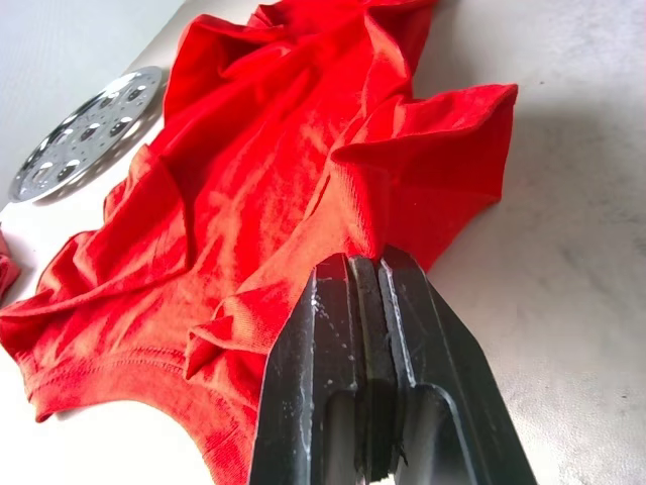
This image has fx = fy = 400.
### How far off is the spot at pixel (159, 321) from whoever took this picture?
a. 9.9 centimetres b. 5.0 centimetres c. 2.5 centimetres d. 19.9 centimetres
d

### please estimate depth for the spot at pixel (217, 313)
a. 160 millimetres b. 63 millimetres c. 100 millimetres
a

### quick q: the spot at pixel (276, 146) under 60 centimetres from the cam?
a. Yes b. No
a

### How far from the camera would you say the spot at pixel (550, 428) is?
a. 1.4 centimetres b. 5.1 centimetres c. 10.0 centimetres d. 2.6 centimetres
c

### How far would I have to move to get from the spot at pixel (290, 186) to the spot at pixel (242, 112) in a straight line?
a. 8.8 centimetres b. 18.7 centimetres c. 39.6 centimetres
a

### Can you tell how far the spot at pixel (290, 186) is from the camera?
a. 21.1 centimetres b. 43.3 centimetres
a

